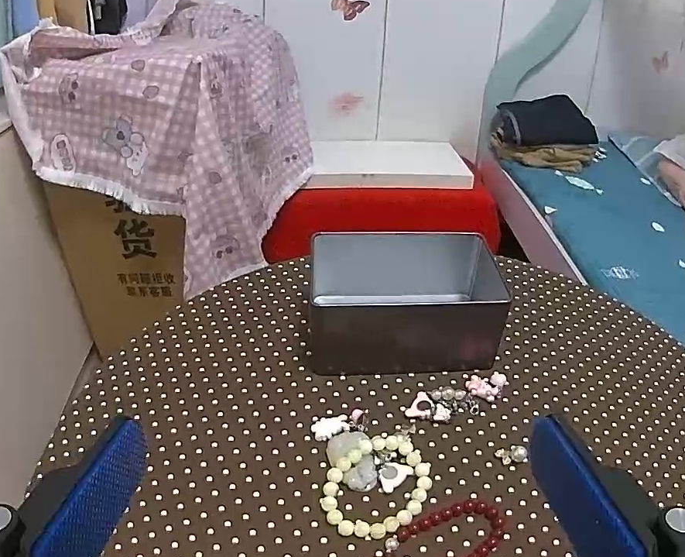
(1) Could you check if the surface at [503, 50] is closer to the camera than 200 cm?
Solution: yes
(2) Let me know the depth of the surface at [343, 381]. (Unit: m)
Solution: 0.358
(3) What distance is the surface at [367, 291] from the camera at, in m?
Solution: 0.435
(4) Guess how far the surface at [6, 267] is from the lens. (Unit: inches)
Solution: 32.8
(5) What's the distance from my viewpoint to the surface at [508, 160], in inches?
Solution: 58.7
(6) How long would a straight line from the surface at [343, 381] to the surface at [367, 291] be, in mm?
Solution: 103
